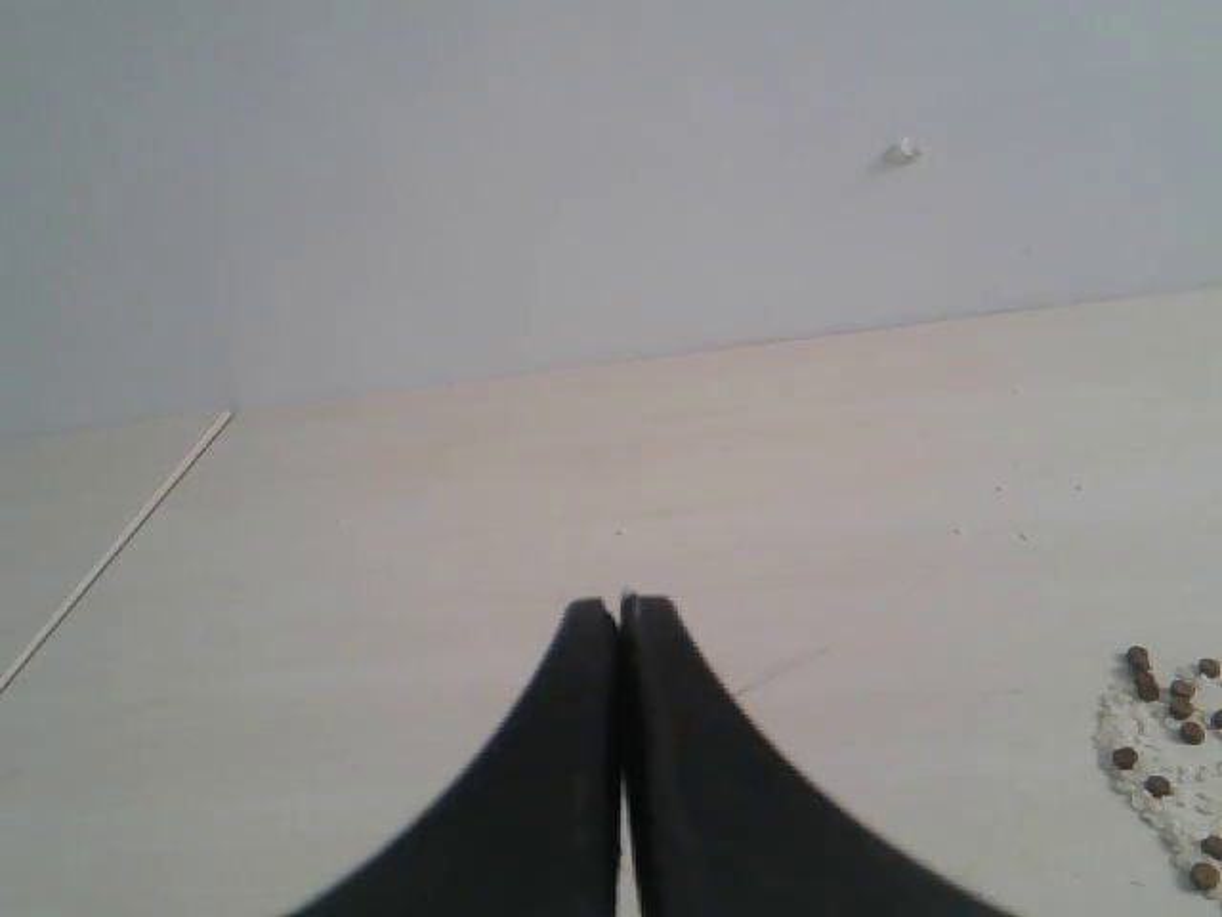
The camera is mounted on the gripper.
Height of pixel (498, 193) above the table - 14.5 centimetres
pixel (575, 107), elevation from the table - 19.3 centimetres
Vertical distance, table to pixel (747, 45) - 21.3 centimetres
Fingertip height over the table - 20.8 centimetres
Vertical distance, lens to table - 29.1 centimetres
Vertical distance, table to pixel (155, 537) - 0.0 centimetres
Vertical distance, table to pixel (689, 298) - 4.7 centimetres
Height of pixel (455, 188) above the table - 15.3 centimetres
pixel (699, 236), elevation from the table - 9.3 centimetres
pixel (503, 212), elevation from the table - 13.2 centimetres
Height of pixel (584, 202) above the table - 13.0 centimetres
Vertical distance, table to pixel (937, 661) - 0.0 centimetres
